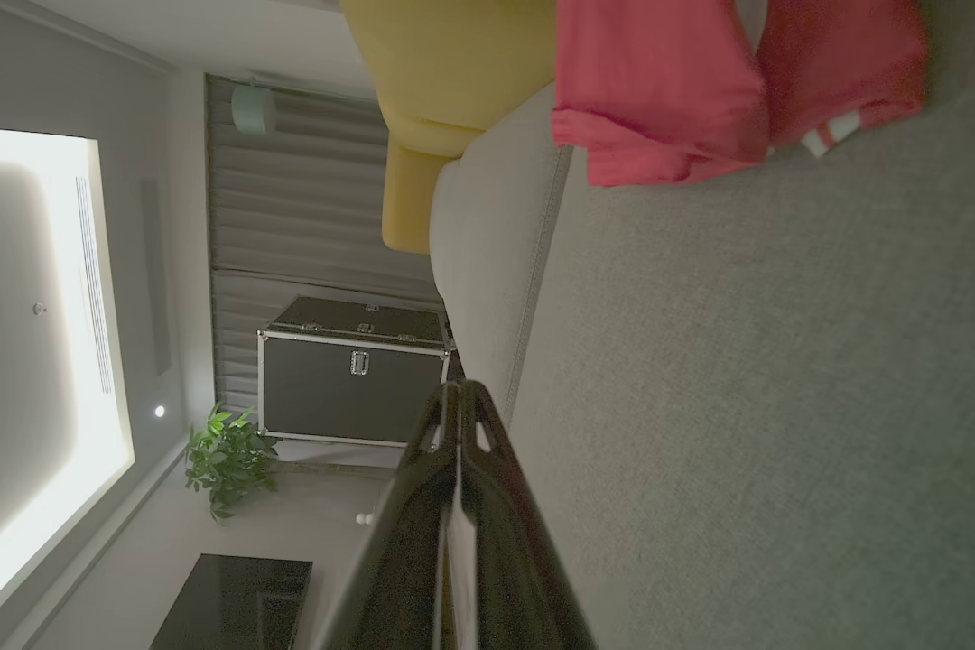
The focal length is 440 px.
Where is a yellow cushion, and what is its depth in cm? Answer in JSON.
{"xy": [413, 168], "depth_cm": 260.5}
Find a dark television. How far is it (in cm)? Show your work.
Pixel: (236, 608)
Edges: (174, 602), (302, 602)
Apparent size = 302 − 174 = 128 px
True size ≈ 70.9 cm
Distance = focal length × true size ÷ apparent size = 440 × 70.9 ÷ 128 = 243.7 cm
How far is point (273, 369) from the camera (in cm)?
273.4
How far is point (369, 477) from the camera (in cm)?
364.1
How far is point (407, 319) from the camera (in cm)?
332.6
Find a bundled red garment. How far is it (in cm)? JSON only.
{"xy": [677, 105], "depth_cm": 14.9}
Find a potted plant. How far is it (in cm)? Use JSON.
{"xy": [232, 454], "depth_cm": 328.2}
